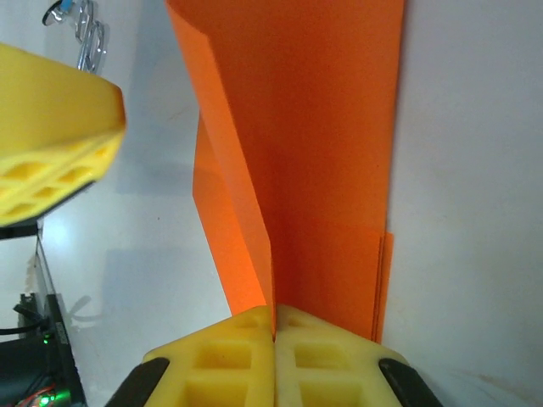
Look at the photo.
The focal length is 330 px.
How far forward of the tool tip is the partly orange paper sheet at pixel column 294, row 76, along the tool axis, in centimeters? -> The fingertips would draw even with the partly orange paper sheet at pixel column 294, row 76 after a forward move of 3 cm.
